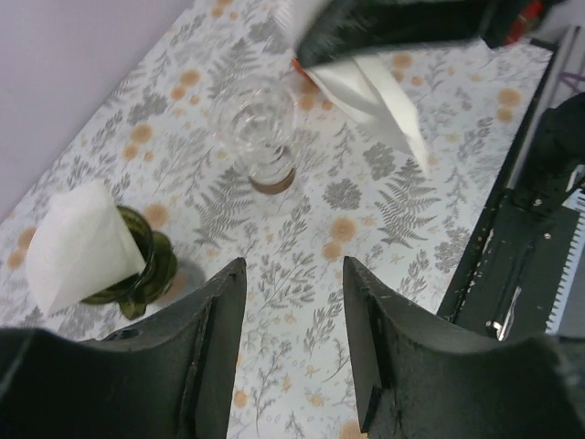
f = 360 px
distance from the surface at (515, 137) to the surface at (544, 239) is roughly 182 millimetres
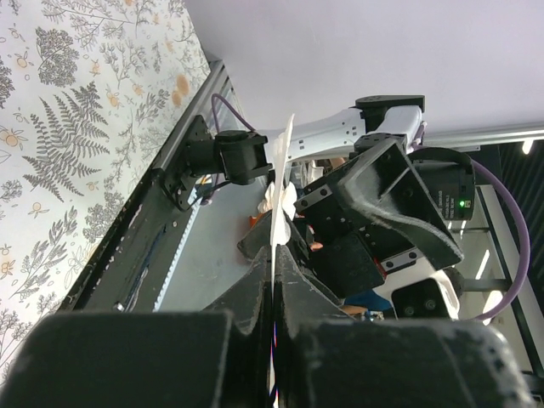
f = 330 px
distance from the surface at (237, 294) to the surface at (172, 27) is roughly 632 millimetres
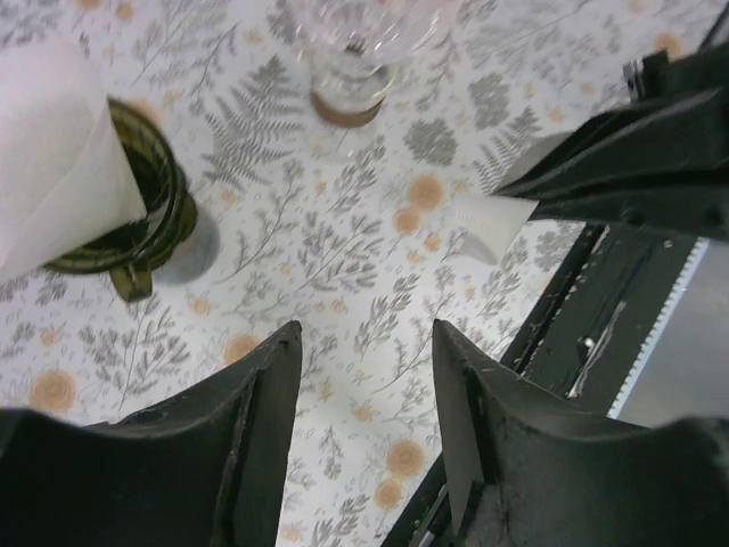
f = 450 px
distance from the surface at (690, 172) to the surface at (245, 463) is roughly 170 millimetres
